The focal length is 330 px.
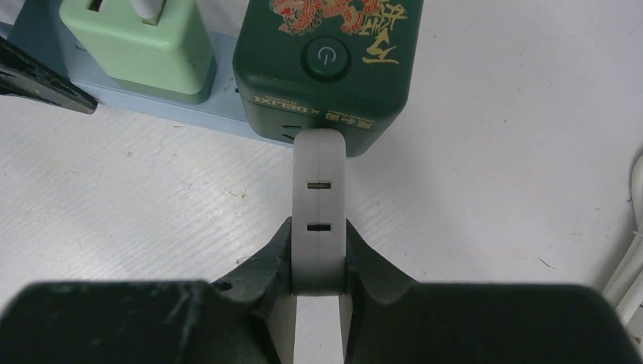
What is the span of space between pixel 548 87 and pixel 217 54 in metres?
0.19

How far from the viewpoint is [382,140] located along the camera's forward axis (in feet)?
0.63

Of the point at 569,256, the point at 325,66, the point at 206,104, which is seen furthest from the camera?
the point at 569,256

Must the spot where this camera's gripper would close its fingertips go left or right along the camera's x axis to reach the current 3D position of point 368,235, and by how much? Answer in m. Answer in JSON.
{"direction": "right", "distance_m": 0.032}

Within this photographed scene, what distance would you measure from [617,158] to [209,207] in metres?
0.25

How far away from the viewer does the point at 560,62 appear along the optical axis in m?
0.19

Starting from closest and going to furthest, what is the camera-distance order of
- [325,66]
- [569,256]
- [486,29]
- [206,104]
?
1. [325,66]
2. [206,104]
3. [486,29]
4. [569,256]

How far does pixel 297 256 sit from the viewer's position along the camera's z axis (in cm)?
10.7

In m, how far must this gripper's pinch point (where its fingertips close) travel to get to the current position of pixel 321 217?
0.04

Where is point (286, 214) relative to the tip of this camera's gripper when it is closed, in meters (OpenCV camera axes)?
(-0.019, 0.002, 0.049)

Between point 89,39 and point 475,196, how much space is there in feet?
0.67

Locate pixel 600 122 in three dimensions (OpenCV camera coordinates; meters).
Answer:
(0.170, -0.035, 0.192)

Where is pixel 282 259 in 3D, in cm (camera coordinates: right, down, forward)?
(-1.1, 2.3, 9.5)

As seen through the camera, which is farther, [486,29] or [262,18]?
[486,29]

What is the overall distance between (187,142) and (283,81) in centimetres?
10.9

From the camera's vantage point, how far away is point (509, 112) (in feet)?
0.62

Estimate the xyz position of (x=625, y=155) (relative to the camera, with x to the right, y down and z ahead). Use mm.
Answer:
(188, -16, 196)

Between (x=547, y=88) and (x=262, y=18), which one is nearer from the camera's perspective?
(x=262, y=18)

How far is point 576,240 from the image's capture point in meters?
0.20

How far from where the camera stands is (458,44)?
7.24 inches

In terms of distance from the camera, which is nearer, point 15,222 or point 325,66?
point 325,66

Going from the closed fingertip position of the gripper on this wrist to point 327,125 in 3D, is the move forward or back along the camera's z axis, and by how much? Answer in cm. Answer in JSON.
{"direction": "back", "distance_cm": 2.9}

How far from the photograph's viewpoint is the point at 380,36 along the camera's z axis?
0.343ft

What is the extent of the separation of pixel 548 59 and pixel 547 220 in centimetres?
9.7

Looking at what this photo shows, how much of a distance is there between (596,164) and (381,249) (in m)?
0.14

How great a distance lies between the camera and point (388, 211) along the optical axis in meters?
0.20

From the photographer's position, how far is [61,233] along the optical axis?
0.649ft
